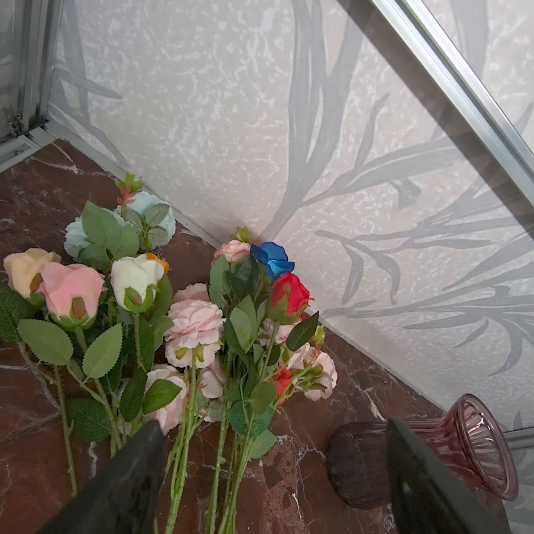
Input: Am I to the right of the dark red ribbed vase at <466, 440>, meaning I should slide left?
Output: Nope
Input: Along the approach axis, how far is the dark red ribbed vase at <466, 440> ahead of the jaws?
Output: 0.138 metres
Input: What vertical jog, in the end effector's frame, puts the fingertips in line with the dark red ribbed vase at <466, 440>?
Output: Down: 0.203 metres
